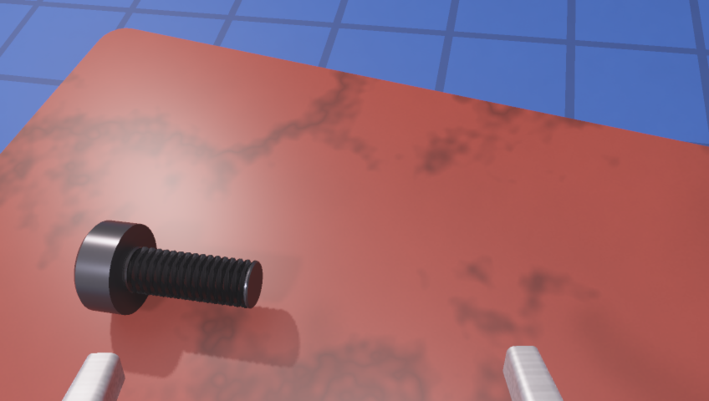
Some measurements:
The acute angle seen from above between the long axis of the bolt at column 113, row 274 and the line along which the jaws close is 12 deg.
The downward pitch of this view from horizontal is 55 deg.
